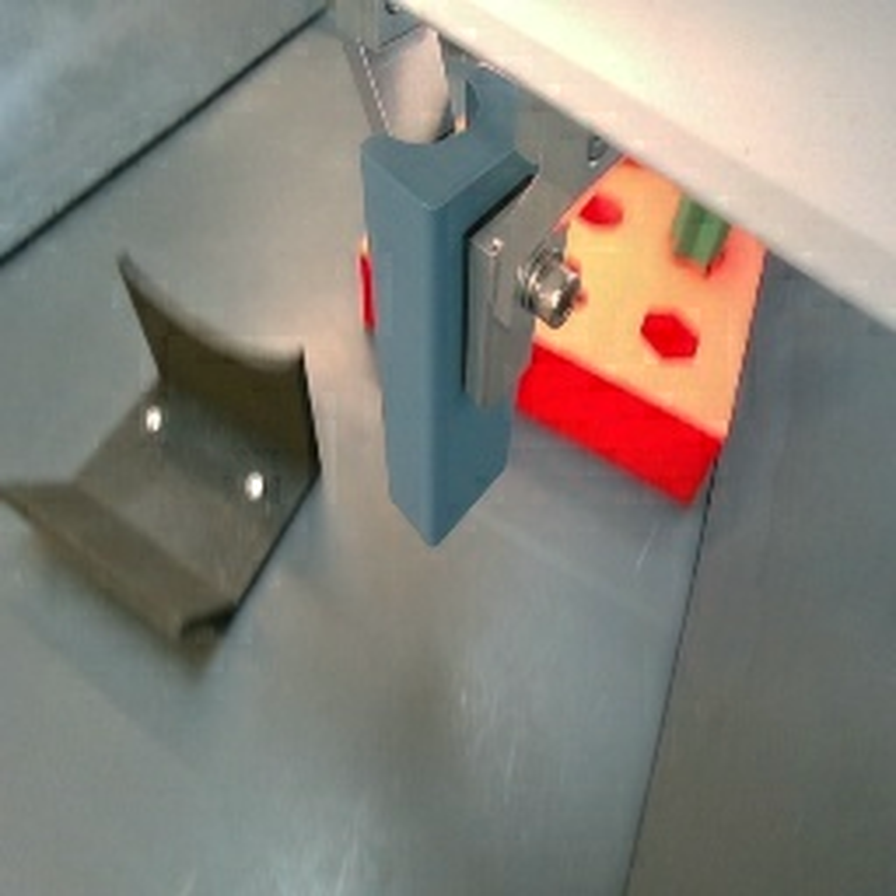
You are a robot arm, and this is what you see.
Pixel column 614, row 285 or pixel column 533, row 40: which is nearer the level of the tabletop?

Pixel column 614, row 285 is lower.

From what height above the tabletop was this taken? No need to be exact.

The camera is at 0.27 meters.

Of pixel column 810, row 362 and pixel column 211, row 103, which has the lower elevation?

Pixel column 211, row 103 is lower.

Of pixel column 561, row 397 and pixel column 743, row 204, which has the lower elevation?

Pixel column 561, row 397 is lower.

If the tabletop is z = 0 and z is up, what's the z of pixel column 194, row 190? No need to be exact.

Its height is 0.00 meters.

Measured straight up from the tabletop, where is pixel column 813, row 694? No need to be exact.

Its height is 0.05 meters.

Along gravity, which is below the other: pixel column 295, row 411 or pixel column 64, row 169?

It's pixel column 64, row 169.

